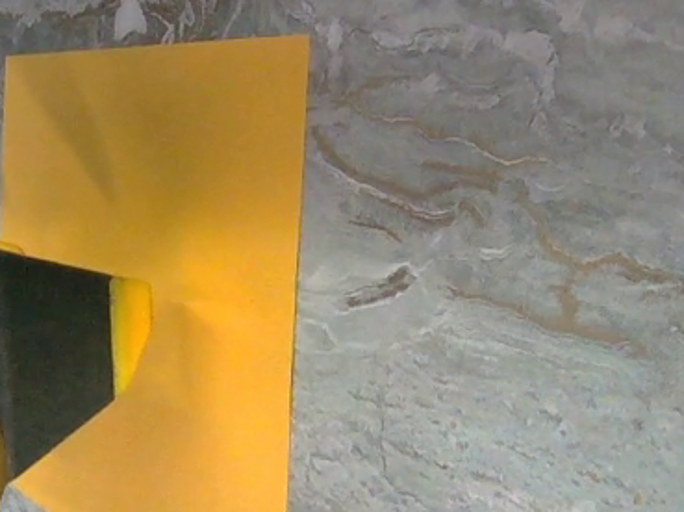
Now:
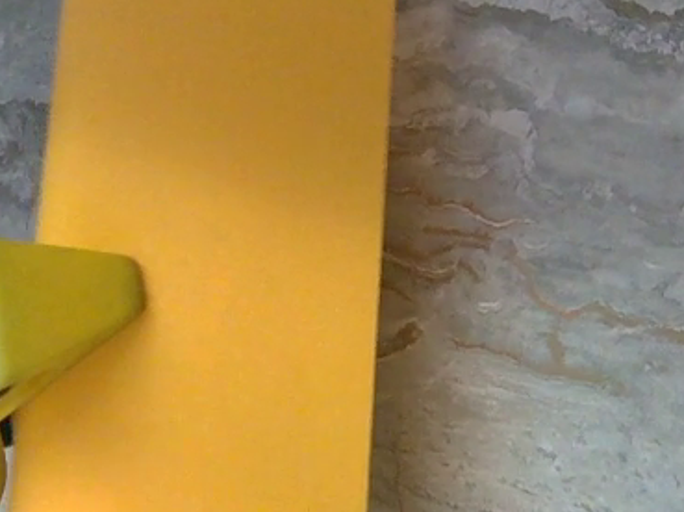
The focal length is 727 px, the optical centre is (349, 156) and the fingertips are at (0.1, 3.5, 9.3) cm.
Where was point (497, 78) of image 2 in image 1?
out of view
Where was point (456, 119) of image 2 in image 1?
[465, 41]
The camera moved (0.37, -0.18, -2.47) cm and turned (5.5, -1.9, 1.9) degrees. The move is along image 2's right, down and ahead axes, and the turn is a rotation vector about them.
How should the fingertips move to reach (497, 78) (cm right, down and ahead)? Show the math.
Same point in image 1: out of view, so can't triangulate
Depth by eye ~ 19.5 cm
Right of the camera = (x - centre x) * depth / focal length = (497 - 349) * 19.5 / 727 = 4.0 cm
Down from the camera = (y - centre y) * depth / focal length = (78 - 156) * 19.5 / 727 = -2.1 cm
Offset = (right, down, depth) - fingertips = (4.0, -2.1, 19.5) - (0.1, 3.5, 9.3) = (3.9, -5.6, 10.2) cm
If I closed now, would that point be between the fingertips? no
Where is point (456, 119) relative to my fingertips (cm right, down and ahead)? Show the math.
Same point in image 1: (465, 41)
Lens distortion: small
Corrected for the turn = (465, 41) rotated by (-5.5, 1.9, -1.9) degrees = (486, 107)
Shift in x = 486 - 456 = 30 px
Pixels from centre = 486 - 349 = 137 px
Depth = (focal length * move right - pixels from centre * move ahead) / shift = (727 * 0.37 - 137 * (-2.47)) / 30 = (268.99 - (-338.39)) / 30 = 607.38 / 30 = 20.2 cm
Right of the camera = (x - centre x) * depth / focal length = (456 - 349) * 20.2 / 727 = 3.0 cm
Down from the camera = (y - centre y) * depth / focal length = (119 - 156) * 20.2 / 727 = -1.0 cm
Offset = (right, down, depth) - fingertips = (3.0, -1.0, 20.2) - (0.1, 3.5, 9.3) = (2.9, -4.5, 10.9) cm
If I closed now, would that point be between the fingertips? no
